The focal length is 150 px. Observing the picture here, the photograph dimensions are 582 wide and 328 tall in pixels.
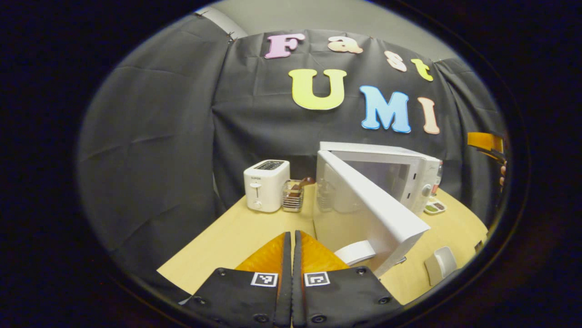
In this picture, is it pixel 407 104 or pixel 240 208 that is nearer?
pixel 240 208

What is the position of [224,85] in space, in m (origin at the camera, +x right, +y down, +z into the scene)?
(-0.447, -0.606, 0.745)

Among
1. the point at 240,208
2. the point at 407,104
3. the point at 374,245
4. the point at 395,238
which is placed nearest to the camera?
the point at 395,238

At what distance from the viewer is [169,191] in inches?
19.97

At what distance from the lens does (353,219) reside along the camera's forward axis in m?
0.155

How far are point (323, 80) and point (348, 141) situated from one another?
0.445 metres

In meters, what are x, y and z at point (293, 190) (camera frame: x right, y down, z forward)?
(0.006, 0.098, 0.532)

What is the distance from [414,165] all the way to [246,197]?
0.628 m

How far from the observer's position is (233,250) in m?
0.316

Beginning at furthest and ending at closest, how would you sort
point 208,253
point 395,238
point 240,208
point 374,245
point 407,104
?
point 407,104
point 240,208
point 208,253
point 374,245
point 395,238

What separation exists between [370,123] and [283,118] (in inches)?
20.18

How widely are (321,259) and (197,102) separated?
3.042ft

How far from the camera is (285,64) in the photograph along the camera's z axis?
70.4cm

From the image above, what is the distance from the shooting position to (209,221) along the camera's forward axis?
0.747 metres

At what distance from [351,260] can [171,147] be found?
2.571ft

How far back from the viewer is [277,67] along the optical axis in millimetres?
713

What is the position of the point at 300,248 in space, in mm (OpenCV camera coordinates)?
(7, 80, 106)

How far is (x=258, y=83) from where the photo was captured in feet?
2.448

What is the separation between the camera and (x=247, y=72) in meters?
0.721

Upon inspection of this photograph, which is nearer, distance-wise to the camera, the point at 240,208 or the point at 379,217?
the point at 379,217

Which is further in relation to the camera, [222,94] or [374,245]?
[222,94]

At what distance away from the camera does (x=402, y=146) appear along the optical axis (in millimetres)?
732

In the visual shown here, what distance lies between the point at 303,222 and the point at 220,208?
71.3 centimetres
